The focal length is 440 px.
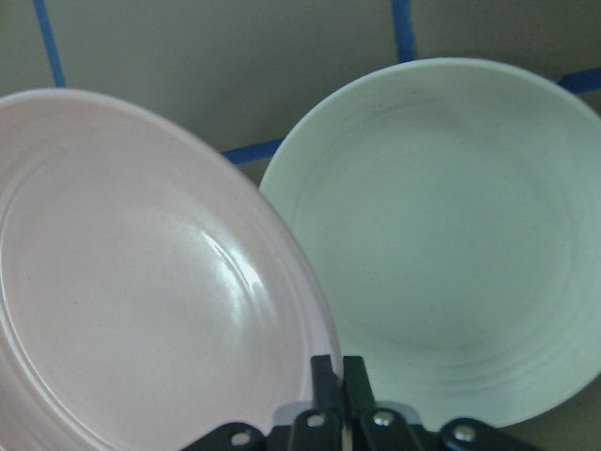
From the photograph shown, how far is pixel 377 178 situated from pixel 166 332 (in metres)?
0.138

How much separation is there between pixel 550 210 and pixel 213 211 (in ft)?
0.556

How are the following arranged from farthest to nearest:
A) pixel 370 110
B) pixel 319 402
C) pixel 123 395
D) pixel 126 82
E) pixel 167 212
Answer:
pixel 126 82 → pixel 370 110 → pixel 123 395 → pixel 167 212 → pixel 319 402

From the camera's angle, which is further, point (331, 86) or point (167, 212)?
point (331, 86)

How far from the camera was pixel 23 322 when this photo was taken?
0.688 feet

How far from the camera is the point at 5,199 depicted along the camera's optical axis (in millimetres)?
189

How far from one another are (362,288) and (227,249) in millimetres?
118

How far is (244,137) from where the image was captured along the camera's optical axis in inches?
10.92

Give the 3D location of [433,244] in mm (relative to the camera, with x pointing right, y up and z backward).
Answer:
(74, -10, -247)

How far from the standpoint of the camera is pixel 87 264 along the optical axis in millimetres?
191

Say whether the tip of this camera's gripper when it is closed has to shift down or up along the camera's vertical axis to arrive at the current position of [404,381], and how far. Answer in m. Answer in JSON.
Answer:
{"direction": "down", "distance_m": 0.037}

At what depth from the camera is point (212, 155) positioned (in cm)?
15.3

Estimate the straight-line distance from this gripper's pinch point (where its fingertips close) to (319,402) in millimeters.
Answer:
36

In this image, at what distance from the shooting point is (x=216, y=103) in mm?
278

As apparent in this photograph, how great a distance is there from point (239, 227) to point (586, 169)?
0.163 m

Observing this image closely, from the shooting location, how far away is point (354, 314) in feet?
0.894

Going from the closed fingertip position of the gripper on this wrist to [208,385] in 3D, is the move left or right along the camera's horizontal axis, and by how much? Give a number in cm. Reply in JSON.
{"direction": "left", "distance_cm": 5.4}

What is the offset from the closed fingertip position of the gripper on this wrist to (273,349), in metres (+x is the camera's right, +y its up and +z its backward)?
(-0.024, 0.008, -0.016)

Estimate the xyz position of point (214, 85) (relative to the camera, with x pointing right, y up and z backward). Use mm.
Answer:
(-56, 90, -276)

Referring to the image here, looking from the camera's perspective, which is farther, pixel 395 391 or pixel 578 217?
pixel 395 391

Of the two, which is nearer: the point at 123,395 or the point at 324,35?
the point at 123,395

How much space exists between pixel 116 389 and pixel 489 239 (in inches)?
7.97

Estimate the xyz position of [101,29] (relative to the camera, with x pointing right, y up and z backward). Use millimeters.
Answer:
(-136, 134, -294)

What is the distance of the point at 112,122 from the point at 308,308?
9.8 cm

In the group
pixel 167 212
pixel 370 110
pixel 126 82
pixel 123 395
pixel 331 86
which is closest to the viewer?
pixel 167 212

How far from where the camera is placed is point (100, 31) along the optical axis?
294mm

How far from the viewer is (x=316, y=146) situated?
24.2 cm
